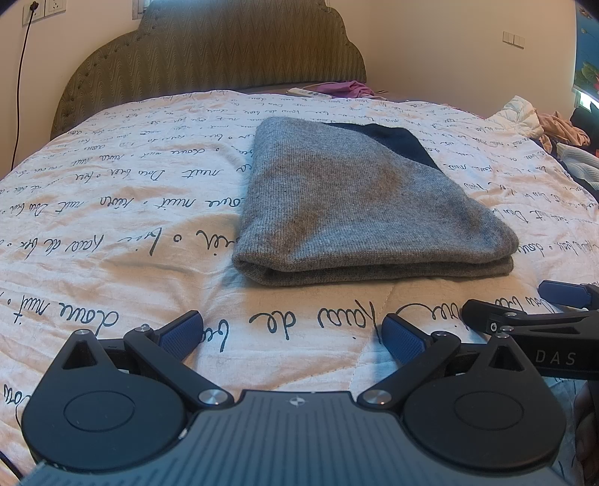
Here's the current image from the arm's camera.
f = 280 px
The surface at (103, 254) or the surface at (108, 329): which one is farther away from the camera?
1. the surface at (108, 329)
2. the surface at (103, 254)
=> 2
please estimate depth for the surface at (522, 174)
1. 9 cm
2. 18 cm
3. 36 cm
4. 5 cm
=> 3
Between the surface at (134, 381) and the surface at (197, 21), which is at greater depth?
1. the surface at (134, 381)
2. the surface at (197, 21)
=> 2
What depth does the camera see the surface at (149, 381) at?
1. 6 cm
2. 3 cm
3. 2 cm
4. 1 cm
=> 1
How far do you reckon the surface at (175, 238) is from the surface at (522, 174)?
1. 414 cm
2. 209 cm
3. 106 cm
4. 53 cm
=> 4
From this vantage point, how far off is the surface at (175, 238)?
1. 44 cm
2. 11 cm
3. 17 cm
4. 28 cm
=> 3
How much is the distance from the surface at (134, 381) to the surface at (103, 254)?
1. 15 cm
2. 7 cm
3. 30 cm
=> 1
